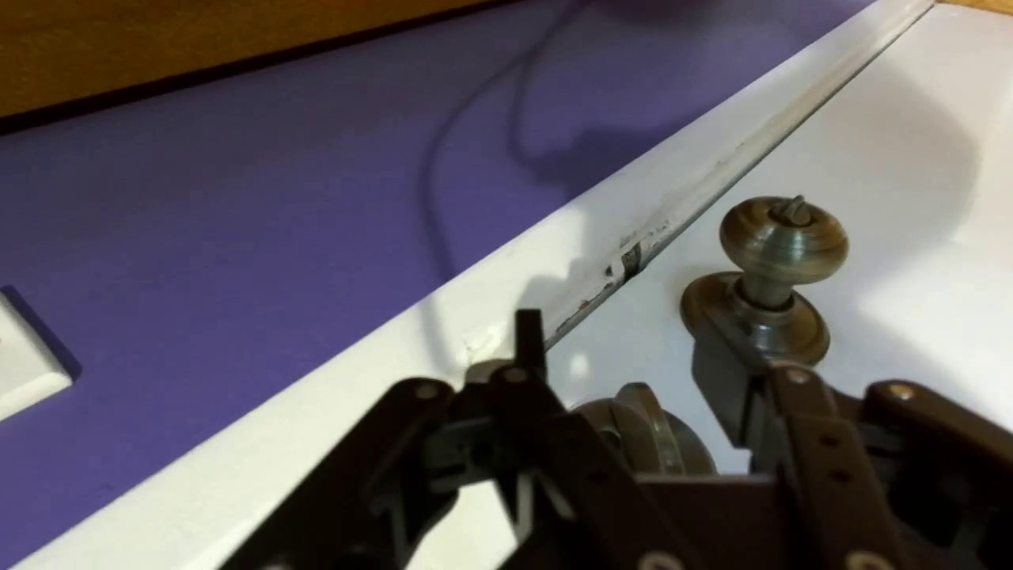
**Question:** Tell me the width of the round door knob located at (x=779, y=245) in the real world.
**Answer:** roughly 4 centimeters

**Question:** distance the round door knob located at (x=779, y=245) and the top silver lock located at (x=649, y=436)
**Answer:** roughly 10 centimeters

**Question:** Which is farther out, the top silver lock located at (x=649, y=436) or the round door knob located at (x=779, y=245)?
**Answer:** the round door knob

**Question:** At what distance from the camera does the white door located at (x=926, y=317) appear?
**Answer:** roughly 29 centimeters

